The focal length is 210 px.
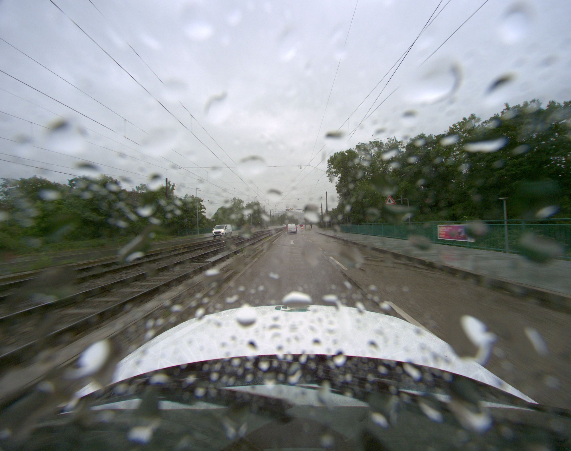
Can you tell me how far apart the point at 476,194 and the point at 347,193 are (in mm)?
16429

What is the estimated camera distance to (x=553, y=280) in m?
4.66

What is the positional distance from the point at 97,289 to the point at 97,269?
4328 mm

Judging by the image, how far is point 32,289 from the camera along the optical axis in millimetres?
5275

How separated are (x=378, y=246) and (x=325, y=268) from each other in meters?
6.58

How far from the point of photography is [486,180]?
2501 centimetres

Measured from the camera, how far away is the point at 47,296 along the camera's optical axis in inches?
202

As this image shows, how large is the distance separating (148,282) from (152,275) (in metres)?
1.04

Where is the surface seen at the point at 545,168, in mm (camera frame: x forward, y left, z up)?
(21406, -25710, 5491)

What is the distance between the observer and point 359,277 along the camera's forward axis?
239 inches

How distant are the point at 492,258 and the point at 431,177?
3431cm

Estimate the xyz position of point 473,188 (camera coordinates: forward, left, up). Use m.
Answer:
(28.59, -24.62, 4.77)

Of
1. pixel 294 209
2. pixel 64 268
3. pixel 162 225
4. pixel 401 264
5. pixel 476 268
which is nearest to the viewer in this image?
pixel 476 268

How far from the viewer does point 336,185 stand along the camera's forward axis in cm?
4636

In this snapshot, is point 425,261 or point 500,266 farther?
point 425,261

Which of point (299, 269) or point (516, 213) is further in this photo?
point (516, 213)

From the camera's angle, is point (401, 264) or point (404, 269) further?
point (401, 264)

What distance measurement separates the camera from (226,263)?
8080 mm

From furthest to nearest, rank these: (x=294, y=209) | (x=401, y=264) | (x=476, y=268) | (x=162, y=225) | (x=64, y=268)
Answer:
(x=294, y=209) > (x=162, y=225) > (x=64, y=268) > (x=401, y=264) > (x=476, y=268)

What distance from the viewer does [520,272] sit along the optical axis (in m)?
5.47

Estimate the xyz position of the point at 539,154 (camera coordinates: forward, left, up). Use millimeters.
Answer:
(21923, -25639, 7109)

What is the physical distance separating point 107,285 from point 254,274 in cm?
379

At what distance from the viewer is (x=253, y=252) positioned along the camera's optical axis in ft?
36.0
